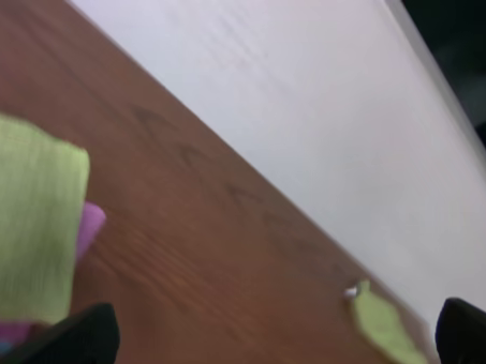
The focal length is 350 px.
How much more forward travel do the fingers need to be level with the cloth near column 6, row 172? Around 147 mm
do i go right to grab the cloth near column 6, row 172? No
